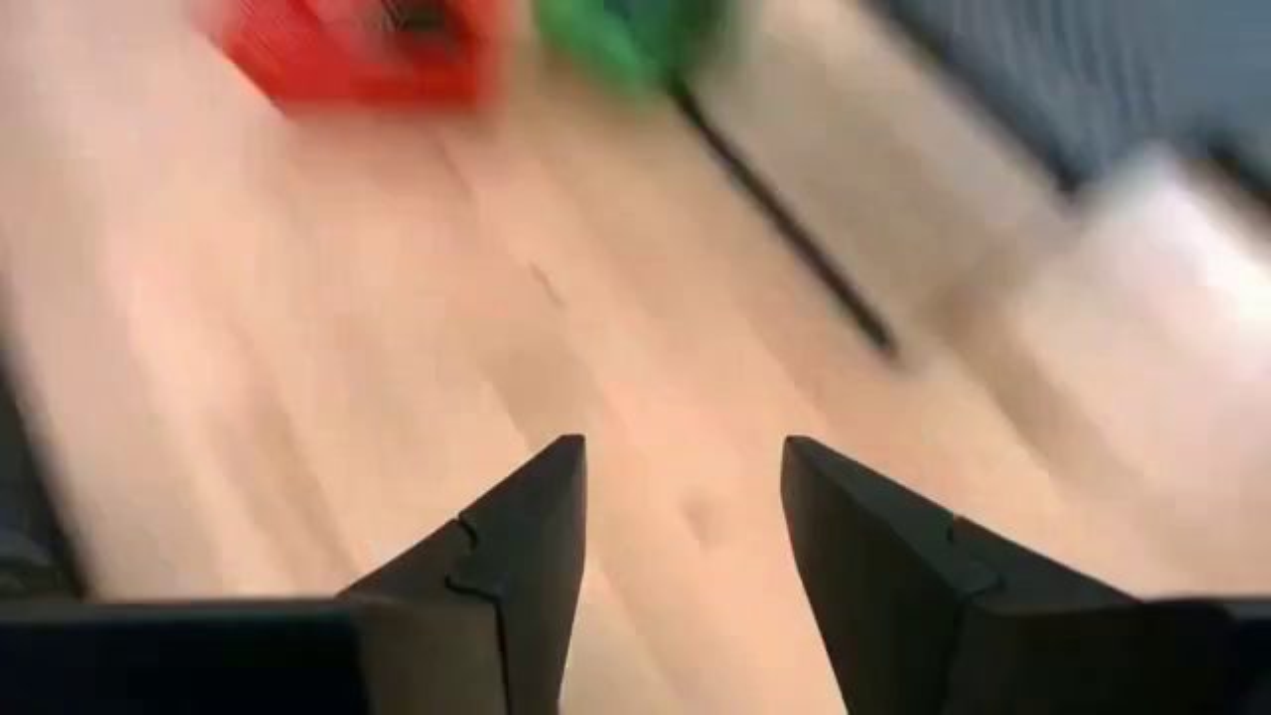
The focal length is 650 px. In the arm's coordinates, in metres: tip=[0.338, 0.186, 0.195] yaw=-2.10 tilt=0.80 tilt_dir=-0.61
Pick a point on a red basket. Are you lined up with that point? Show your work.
Red basket: pixel (324, 50)
Where the gripper would land if lowered straight down: (615, 591)
Offset right in the picture ~ -0.177 m
Offset up in the picture ~ 0.290 m
Picture right, in the arm's axes = (cos(yaw), sin(yaw)) = (cos(-2.10), sin(-2.10)) = (-0.505, -0.863)
Picture up, in the arm's axes = (-sin(yaw), cos(yaw)) = (0.863, -0.505)
Move = offset right * picture right + offset up * picture up = -0.177 * (-0.505, -0.863) + 0.290 * (0.863, -0.505) = (0.340, 0.006) m
New position = tip + move = (0.338, 0.186) + (0.340, 0.006) = (0.678, 0.192) m
Distance to move = sqrt(0.340**2 + 0.006**2) = 0.340 m
Lined up (within 0.02 m)? 0.340 >= 0.02, so no
